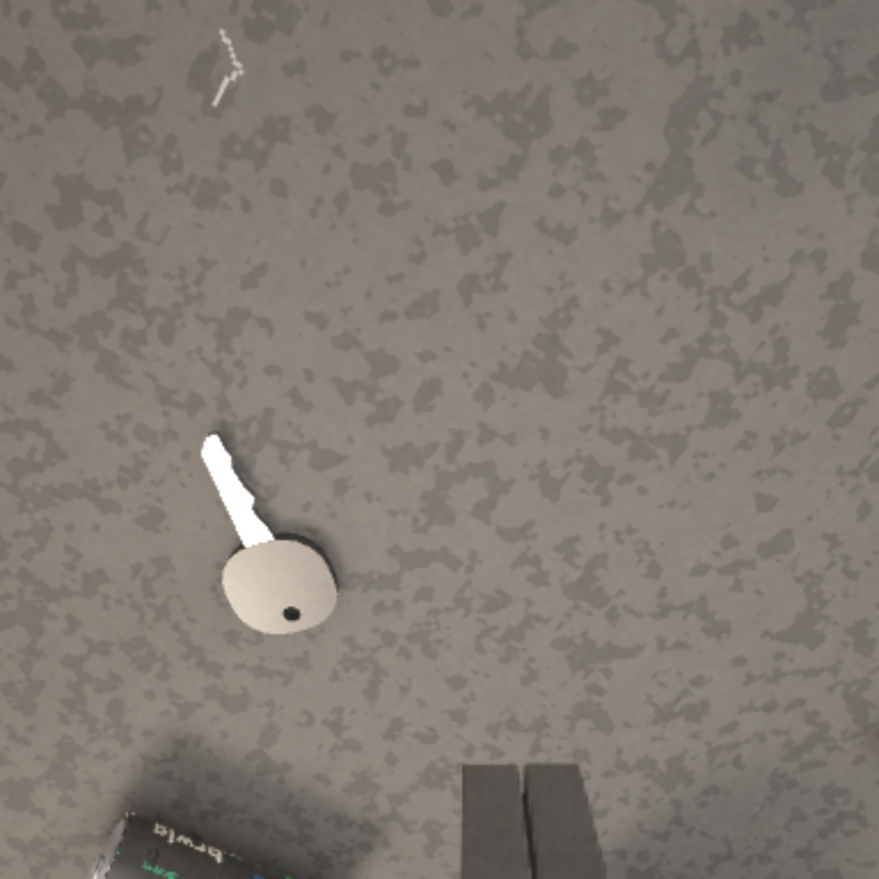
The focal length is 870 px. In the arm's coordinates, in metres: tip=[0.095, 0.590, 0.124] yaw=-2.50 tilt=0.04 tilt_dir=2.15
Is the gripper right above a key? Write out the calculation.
Key: pixel (268, 559)
Where the gripper would land: (490, 518)
Offset right in the picture ≈ -0.047 m
Offset up in the picture ≈ -0.007 m
Picture right, in the arm's axes = (cos(yaw), sin(yaw)) = (cos(-2.50), sin(-2.50)) = (-0.801, -0.598)
Picture up, in the arm's axes = (-sin(yaw), cos(yaw)) = (0.598, -0.801)
Move = offset right * picture right + offset up * picture up = -0.047 * (-0.801, -0.598) + (-0.007) * (0.598, -0.801) = (0.033, 0.034) m
Goal = tip + move = (0.095, 0.590) + (0.033, 0.034) = (0.128, 0.624) m
Length of the move = sqrt(0.033^2 + 0.034^2) = 0.047 m
Lined up (within 0.02 m)? 0.047 >= 0.02, so no
